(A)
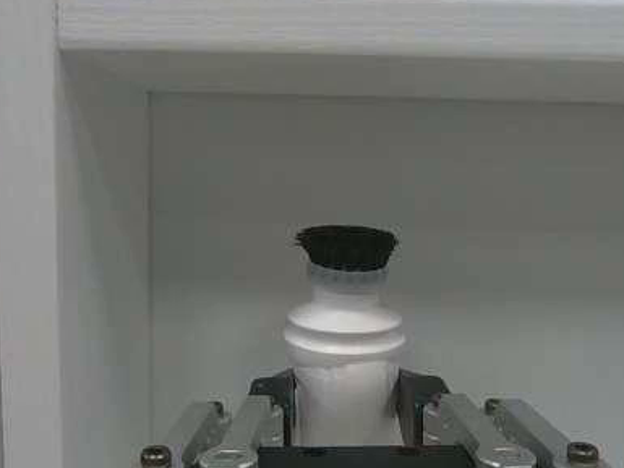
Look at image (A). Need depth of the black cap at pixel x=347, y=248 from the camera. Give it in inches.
8.2 inches.

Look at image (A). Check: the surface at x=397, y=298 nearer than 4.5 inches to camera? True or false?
False.

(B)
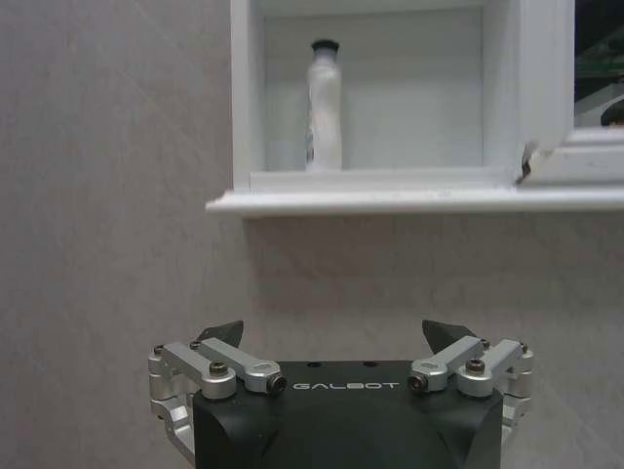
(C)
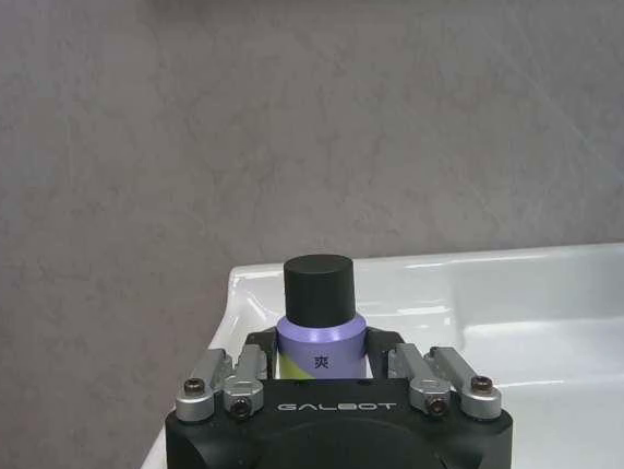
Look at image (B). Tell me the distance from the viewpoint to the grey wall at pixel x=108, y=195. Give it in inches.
20.3 inches.

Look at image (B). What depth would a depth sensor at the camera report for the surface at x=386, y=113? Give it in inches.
18.8 inches.

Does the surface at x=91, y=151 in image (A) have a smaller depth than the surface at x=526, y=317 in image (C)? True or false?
True.

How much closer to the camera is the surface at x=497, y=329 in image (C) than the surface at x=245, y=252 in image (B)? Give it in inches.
3.2 inches.

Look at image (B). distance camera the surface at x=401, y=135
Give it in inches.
18.8 inches.

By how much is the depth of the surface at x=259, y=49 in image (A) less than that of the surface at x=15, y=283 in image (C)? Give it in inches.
11.3 inches.

